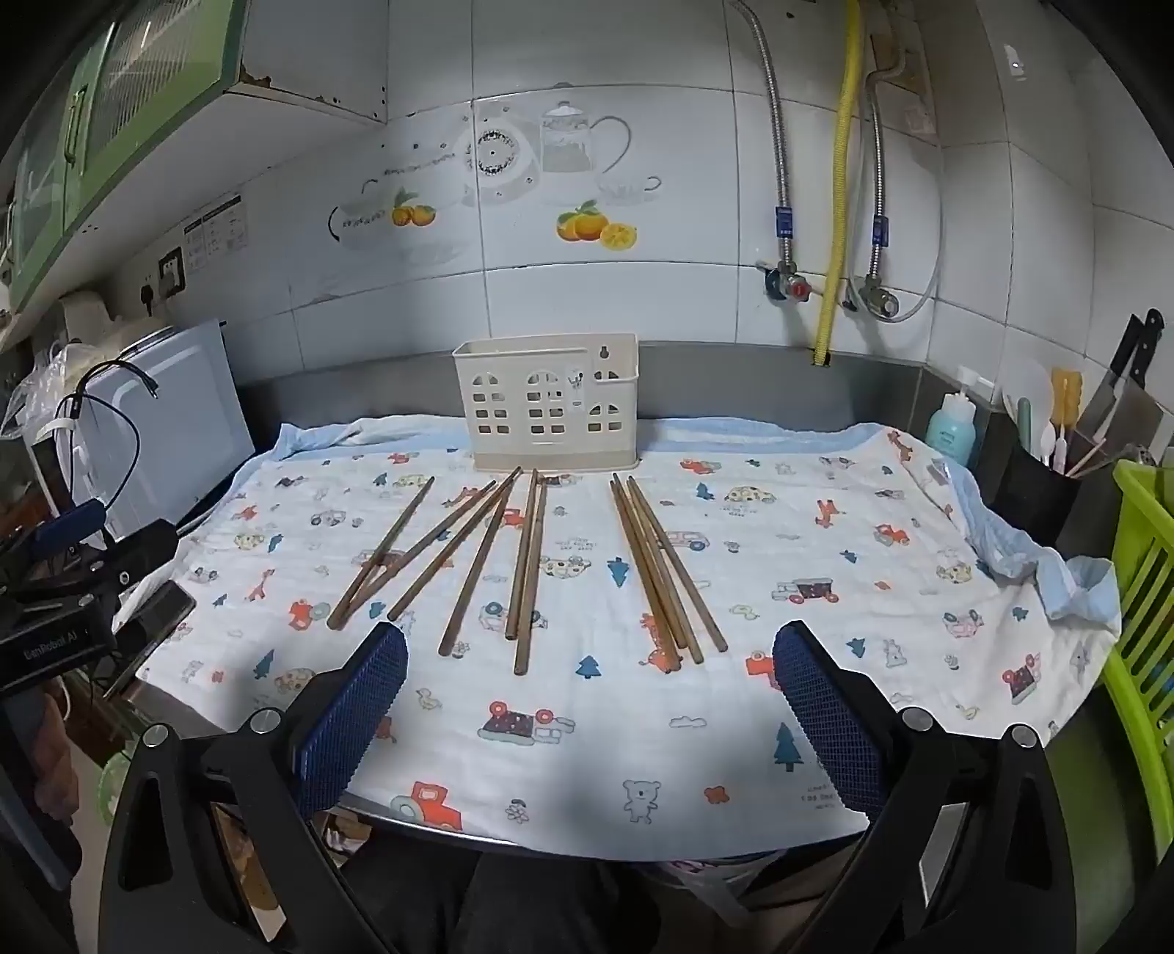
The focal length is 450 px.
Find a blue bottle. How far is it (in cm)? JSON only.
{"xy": [952, 425], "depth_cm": 41.1}
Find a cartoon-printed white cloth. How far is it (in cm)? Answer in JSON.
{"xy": [605, 753], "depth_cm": 23.5}
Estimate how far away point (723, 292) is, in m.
0.529
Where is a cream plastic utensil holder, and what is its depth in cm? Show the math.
Position in the image: (548, 402)
Edges: (464, 404), (635, 401)
Span in pixels = √((635 − 464)² + (404 − 401)²) = 171 px
True span ≈ 18.8 cm
Depth = focal length × true span ÷ span in pixels = 450 × 18.8 ÷ 171 = 49.5 cm
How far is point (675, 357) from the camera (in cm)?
55.9
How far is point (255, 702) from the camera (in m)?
0.249
